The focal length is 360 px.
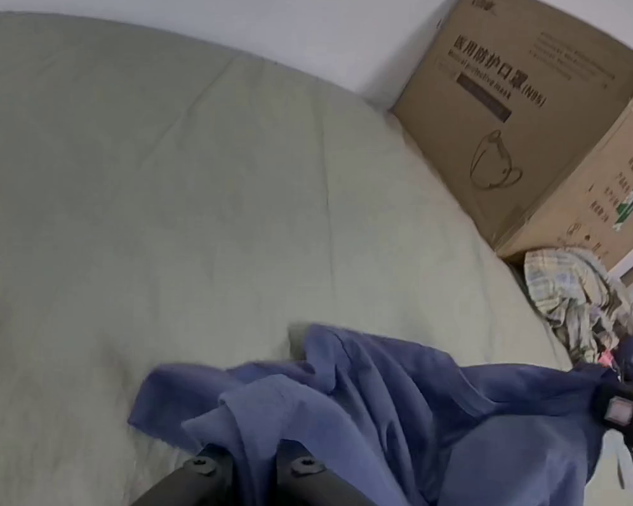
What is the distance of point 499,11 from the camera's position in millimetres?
702

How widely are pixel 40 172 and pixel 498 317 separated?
1.969 feet

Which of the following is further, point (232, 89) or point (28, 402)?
point (232, 89)

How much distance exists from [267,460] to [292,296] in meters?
0.23

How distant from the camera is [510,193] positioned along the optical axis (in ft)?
2.17

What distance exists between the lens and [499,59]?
705 mm

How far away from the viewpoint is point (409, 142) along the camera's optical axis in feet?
2.87

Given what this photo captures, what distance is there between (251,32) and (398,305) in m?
0.80

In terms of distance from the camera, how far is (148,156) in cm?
35.4

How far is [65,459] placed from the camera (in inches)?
5.59

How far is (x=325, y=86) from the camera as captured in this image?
34.87 inches

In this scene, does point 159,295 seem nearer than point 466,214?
Yes

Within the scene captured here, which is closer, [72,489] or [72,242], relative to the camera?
[72,489]

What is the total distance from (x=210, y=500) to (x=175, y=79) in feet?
2.00

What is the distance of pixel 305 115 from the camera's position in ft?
2.12

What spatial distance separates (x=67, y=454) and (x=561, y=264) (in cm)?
80.7

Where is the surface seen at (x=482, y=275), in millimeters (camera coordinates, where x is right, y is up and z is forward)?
(272, -32, 555)

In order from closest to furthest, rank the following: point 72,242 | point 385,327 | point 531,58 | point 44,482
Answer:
point 44,482 → point 72,242 → point 385,327 → point 531,58

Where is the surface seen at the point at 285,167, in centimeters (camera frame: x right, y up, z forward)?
(-3.9, 11.4, 46.8)

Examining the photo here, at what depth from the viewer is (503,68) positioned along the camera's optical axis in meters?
0.69

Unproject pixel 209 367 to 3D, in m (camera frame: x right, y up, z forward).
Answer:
(-0.069, -0.074, 0.218)

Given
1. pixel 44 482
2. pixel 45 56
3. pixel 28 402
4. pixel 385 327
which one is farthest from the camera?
pixel 45 56

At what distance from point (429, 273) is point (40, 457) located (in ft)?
1.50
